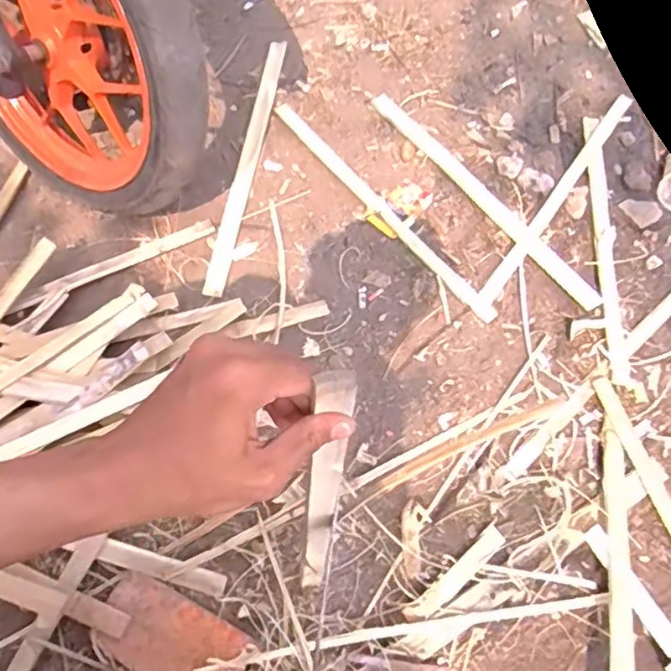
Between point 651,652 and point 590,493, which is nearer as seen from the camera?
point 651,652

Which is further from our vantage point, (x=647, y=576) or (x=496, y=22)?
(x=496, y=22)

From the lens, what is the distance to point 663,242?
3.332 feet

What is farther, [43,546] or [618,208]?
[618,208]

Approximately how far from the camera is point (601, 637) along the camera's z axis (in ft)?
2.412

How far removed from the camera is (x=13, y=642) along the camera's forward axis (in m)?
0.704

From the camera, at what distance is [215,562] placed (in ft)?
2.480

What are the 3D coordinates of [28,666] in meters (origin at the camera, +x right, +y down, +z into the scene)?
(-0.343, 0.370, 0.687)

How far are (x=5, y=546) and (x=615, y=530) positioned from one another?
713 mm

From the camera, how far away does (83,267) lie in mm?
942

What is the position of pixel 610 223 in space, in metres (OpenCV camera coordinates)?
(0.450, -0.183, 1.005)

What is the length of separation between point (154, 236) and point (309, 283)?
26.3cm

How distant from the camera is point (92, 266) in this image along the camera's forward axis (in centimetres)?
93.1

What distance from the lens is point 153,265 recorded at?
0.946 metres

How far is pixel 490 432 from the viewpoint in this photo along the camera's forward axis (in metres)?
0.844

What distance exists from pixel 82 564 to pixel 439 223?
70.5cm

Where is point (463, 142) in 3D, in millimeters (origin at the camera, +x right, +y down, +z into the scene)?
(227, -343, 1090)

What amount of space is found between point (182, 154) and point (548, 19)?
905mm

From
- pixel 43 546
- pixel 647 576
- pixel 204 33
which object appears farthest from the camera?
pixel 204 33

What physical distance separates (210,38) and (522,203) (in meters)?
0.663

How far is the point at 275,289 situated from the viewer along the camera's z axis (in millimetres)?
921

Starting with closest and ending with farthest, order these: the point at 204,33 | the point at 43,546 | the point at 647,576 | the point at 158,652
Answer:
the point at 43,546 < the point at 158,652 < the point at 647,576 < the point at 204,33

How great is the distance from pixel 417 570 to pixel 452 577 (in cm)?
4.3
